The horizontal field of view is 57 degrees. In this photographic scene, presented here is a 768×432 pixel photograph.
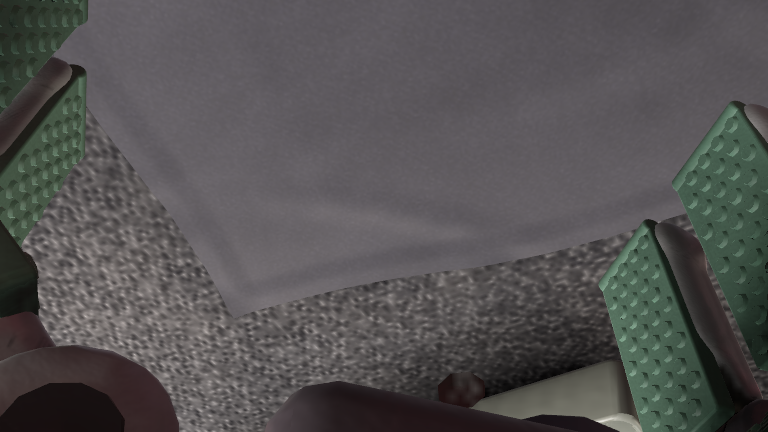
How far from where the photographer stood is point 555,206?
321 millimetres

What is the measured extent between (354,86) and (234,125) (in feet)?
0.181

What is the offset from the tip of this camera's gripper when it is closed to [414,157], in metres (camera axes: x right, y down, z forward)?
(0.012, -0.008, 0.172)

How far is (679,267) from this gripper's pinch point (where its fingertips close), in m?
0.062

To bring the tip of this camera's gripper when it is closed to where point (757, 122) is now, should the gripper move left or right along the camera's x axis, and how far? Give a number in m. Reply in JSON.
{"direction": "right", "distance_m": 0.063}

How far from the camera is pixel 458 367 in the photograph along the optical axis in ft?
1.334

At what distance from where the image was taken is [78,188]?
1.089 ft

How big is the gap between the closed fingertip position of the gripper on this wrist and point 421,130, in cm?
16.4

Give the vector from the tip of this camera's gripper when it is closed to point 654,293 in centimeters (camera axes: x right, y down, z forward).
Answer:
(5.1, 3.2, 0.1)

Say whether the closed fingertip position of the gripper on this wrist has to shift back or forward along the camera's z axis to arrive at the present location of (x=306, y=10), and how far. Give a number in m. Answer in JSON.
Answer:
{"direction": "forward", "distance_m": 0.130}

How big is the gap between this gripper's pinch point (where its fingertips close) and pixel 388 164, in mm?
175

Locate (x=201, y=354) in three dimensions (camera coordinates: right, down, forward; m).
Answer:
(-0.105, 0.080, 0.410)

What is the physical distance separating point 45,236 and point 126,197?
54mm

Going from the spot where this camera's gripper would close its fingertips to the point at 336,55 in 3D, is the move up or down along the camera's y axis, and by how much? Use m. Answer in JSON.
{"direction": "up", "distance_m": 0.046}

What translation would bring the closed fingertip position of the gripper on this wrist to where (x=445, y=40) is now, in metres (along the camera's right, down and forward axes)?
(0.022, -0.050, 0.136)

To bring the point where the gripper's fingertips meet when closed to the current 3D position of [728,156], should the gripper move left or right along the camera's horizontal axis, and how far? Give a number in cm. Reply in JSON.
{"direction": "right", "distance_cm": 5.9}

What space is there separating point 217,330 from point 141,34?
0.180 m

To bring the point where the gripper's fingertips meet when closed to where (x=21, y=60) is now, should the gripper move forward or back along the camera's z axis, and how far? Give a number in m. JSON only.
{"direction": "back", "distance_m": 0.035}

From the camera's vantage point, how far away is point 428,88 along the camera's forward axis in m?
0.285

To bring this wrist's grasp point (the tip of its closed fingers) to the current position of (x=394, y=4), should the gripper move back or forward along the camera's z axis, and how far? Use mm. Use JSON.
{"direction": "forward", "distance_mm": 127}
